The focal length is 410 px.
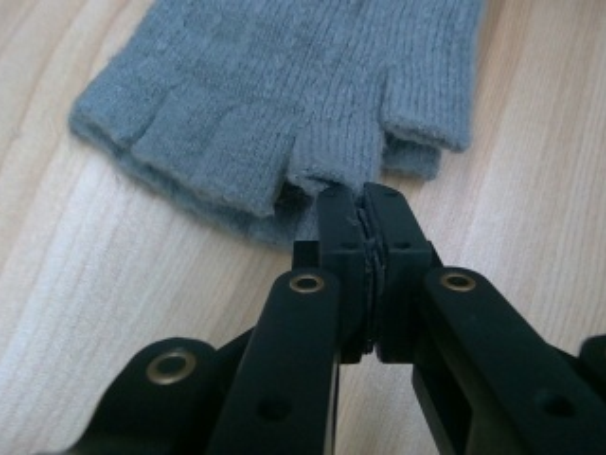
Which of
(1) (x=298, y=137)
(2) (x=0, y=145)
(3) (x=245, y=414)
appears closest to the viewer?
(3) (x=245, y=414)

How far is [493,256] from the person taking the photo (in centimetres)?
13.6

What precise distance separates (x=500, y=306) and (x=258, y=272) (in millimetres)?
79

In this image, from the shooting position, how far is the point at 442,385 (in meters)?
0.07

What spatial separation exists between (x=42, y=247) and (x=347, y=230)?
100mm

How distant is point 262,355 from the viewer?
0.06 m

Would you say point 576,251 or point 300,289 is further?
point 576,251

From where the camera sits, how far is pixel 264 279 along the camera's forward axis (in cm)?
13.1

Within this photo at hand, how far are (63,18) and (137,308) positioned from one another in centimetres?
11.0

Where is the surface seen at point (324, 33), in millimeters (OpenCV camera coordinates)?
(7, -63, 133)

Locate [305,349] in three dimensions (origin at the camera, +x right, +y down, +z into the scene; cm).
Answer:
(0.1, 1.8, 6.1)

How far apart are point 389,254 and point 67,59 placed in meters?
0.14

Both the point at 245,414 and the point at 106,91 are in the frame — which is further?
the point at 106,91

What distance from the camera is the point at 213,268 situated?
132 mm

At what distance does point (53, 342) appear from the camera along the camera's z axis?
12.5 cm

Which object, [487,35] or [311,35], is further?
[487,35]

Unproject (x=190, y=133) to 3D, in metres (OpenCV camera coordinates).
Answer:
(-0.032, -0.027, 0.119)

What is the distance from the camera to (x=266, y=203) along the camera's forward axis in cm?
10.8

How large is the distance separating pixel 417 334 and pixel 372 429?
5.6cm

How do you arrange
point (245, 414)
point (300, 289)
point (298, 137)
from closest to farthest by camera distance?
point (245, 414)
point (300, 289)
point (298, 137)

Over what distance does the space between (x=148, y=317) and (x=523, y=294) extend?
0.12 meters

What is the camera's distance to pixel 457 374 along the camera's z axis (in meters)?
0.06

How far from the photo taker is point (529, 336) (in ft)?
0.20
